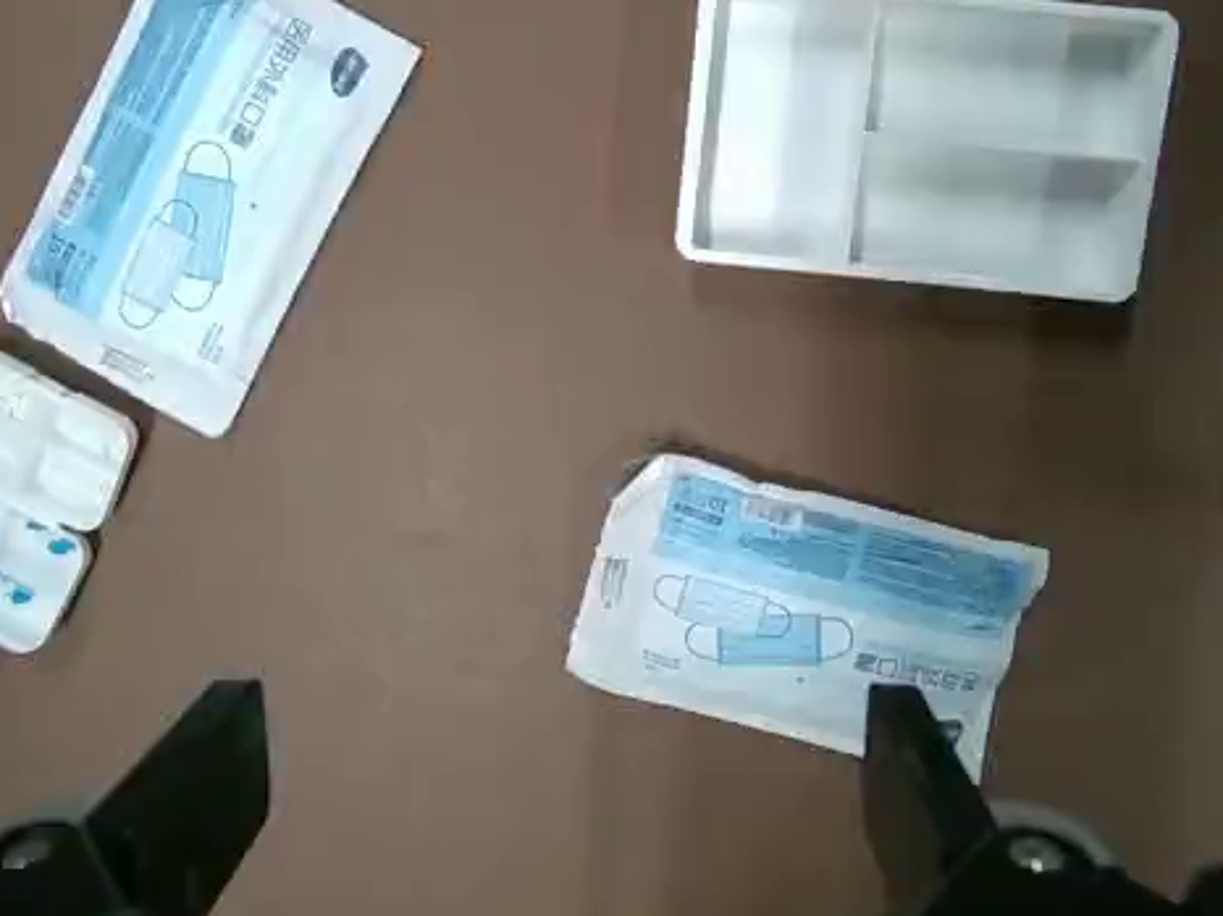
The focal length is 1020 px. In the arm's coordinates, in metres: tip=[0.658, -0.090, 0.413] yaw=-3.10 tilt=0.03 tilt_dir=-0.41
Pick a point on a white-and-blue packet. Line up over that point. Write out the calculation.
White-and-blue packet: pixel (812, 599)
Going straight down, the gripper lands at: (643, 375)
Offset right in the picture ≈ 0.093 m
Offset up in the picture ≈ -0.123 m
Picture right, in the arm's axes = (cos(yaw), sin(yaw)) = (cos(-3.10), sin(-3.10)) = (-0.999, -0.042)
Picture up, in the arm's axes = (-sin(yaw), cos(yaw)) = (0.042, -0.999)
Move = offset right · picture right + offset up · picture up = 0.093 · (-0.999, -0.042) + (-0.123) · (0.042, -0.999) = (-0.098, 0.119) m
Goal = tip + move = (0.658, -0.090) + (-0.098, 0.119) = (0.560, 0.029) m
Length of the move = √((-0.098)² + 0.119²) = 0.154 m
Lined up to begin with (within 0.02 m)? 0.154 ≥ 0.02, so no
